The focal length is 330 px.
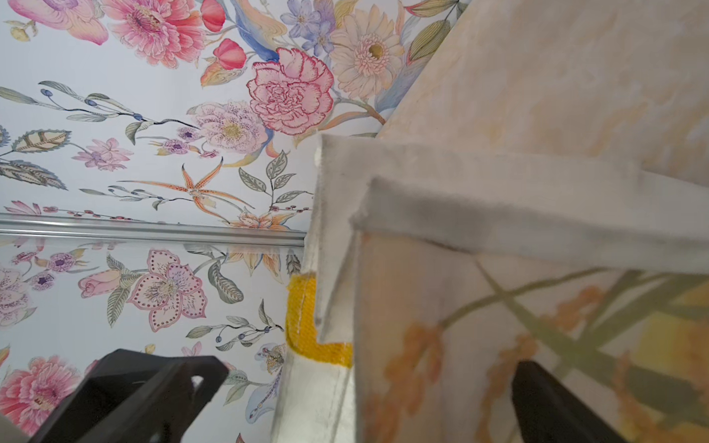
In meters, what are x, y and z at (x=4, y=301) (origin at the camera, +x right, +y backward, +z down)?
(-0.631, -0.608, 0.133)

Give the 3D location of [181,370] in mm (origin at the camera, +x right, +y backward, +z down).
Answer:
(-49, -96, 39)

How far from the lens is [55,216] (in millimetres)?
664

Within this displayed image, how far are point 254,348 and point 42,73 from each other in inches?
22.99

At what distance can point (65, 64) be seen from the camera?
1.311 ft

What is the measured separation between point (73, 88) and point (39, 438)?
17.08 inches

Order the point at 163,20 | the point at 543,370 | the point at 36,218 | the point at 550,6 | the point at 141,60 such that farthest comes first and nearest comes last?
the point at 36,218, the point at 141,60, the point at 163,20, the point at 550,6, the point at 543,370

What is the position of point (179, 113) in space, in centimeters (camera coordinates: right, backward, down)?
(-26.2, -48.9, -15.2)

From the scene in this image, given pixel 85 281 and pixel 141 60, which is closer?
pixel 141 60

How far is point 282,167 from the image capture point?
2.083ft

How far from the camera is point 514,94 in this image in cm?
31.7

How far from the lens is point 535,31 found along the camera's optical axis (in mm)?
299

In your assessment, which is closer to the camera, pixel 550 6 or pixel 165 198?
pixel 550 6

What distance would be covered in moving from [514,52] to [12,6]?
0.53 meters

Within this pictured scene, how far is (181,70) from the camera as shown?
1.405 ft

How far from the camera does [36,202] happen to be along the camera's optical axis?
620mm

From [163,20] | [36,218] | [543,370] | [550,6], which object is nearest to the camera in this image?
[543,370]

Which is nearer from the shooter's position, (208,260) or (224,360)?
(224,360)

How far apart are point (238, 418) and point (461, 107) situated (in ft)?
2.24

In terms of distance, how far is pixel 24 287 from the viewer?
2.059ft

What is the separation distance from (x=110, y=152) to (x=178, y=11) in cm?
29.0

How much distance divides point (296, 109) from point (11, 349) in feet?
2.06

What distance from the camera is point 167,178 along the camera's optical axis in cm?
61.6
